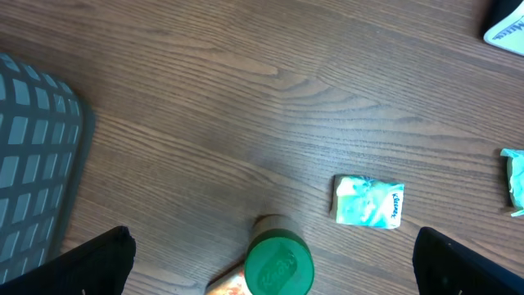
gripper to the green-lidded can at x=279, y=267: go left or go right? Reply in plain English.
The green-lidded can at x=279, y=267 lies to the gripper's right.
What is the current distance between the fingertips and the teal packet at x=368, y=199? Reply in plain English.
Distance from the claw tips to the teal packet at x=368, y=199 is estimated at 23.3 cm.
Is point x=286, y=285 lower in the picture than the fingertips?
Yes.
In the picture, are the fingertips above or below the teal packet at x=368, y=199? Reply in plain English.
The fingertips appear below the teal packet at x=368, y=199 in the picture.
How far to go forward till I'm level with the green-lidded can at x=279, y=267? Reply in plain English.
Looking down the gripper's axis, the fingertips are behind the green-lidded can at x=279, y=267 by 9.6 cm.
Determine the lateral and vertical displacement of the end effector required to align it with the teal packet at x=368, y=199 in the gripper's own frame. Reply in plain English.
The in-plane displacement from the gripper axis to the teal packet at x=368, y=199 amounts to 11.8 cm right and 10.8 cm down.
